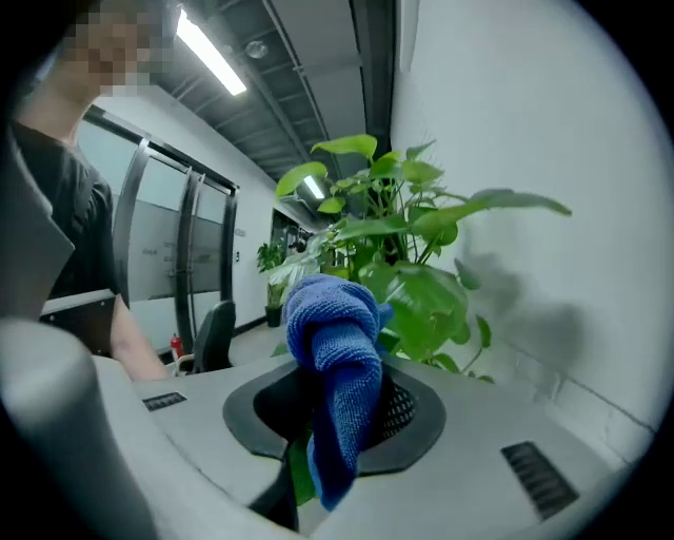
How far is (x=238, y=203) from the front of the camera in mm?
2535

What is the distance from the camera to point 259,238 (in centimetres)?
319.4

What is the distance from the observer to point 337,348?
64mm

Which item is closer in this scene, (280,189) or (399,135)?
(280,189)

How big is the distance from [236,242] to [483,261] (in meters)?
3.207

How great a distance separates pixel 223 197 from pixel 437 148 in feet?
9.935

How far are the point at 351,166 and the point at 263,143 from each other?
1.648 metres

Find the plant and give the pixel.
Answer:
(412, 275)

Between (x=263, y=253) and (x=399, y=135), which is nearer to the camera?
(x=399, y=135)

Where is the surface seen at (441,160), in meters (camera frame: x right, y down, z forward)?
(0.533, -0.562, 0.641)

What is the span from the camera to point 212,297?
2.120 m

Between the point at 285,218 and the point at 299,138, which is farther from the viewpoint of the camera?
the point at 285,218

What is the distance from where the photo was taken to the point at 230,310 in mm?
140

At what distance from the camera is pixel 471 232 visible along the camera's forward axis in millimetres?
485

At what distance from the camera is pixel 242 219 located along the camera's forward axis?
2.691 m

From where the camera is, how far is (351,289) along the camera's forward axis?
8.8 cm

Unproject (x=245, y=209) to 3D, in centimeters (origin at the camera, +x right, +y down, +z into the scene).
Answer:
(-178.9, -117.7, 273.6)

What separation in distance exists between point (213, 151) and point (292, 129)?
1309mm

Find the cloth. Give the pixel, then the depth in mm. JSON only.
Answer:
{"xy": [336, 360], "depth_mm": 62}
